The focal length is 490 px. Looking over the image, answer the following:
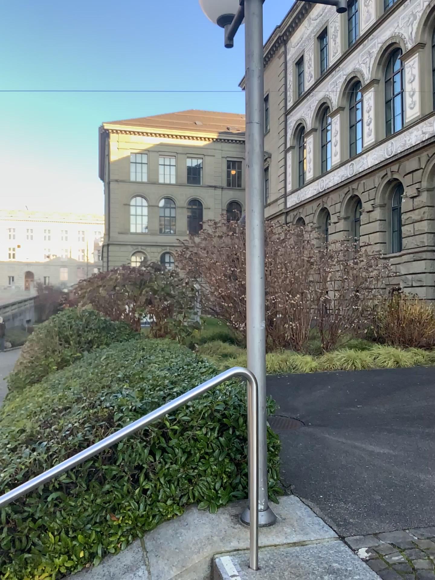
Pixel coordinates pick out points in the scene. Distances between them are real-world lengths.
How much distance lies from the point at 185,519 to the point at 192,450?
41 cm

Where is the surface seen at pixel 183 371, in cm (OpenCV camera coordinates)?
(-28, 73, 404)

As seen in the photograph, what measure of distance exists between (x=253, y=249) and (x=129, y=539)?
1914mm

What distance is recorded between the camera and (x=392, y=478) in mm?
3518

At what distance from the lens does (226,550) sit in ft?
8.32

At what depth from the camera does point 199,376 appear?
3973 mm

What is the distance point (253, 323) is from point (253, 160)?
3.10ft

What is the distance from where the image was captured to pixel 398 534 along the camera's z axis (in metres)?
2.65

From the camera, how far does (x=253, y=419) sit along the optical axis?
2.38m

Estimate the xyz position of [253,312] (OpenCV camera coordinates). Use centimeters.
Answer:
(22, 17, 286)

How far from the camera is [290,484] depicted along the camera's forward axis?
343cm

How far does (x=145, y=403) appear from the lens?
3.56 m

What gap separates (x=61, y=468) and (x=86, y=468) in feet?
2.46

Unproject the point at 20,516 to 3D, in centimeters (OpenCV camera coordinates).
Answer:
(-118, 140, 293)

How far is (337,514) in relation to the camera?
2926mm

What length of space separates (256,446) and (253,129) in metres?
1.72

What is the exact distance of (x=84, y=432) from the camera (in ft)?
10.7
